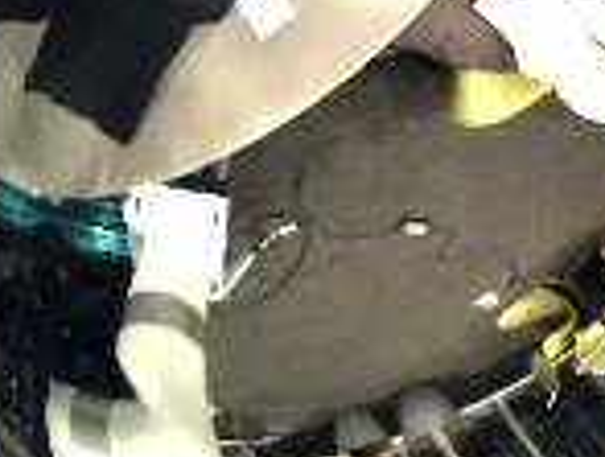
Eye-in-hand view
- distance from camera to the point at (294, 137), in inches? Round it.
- About 44 in.
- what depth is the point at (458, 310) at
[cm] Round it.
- Close to 198 cm.
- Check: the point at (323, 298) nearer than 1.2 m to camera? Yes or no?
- No
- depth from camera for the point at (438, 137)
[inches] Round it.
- Maybe 45 in.
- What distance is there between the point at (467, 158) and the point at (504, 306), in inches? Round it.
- The distance is about 60 in.
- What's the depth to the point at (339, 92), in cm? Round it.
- The camera is 102 cm from the point at (339, 92).
